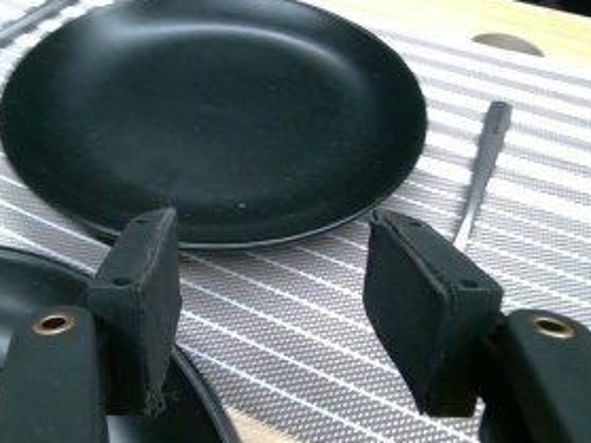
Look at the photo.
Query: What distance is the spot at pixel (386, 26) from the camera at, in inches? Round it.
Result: 14 inches.
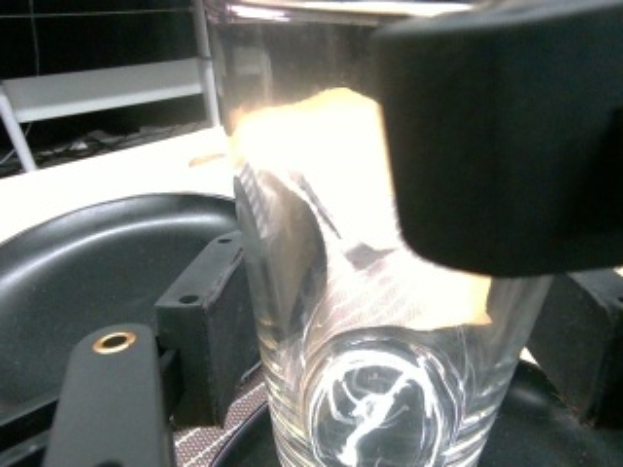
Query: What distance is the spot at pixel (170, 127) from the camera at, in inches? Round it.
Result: 84 inches.
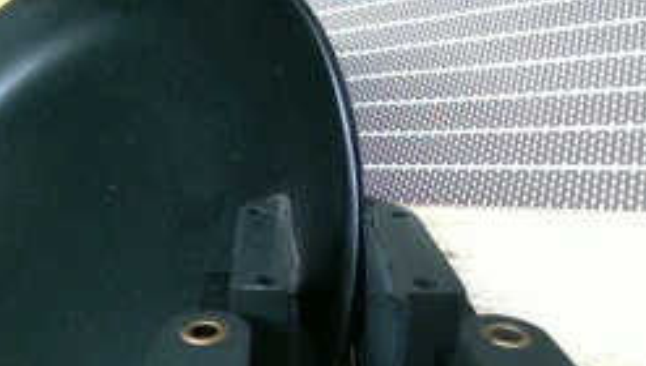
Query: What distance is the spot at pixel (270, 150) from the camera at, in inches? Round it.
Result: 6 inches.
